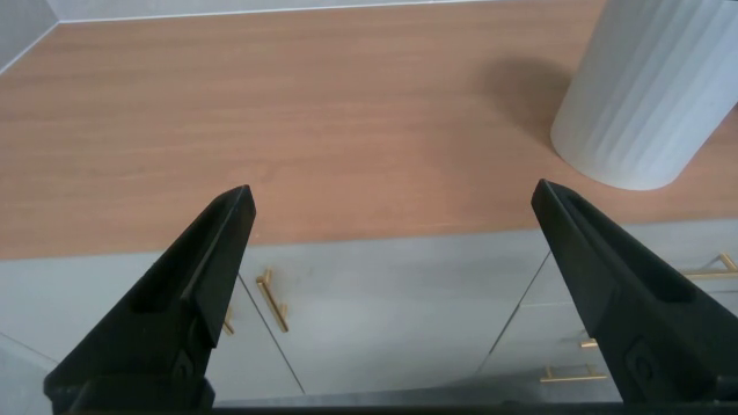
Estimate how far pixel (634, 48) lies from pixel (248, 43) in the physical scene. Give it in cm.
61.8 centimetres
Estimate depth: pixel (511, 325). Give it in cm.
71.5 centimetres
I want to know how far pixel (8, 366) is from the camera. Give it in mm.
645 millimetres
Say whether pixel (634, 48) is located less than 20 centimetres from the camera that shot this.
no
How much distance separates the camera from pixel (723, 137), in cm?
53.5 centimetres
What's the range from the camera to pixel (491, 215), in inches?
17.0 inches
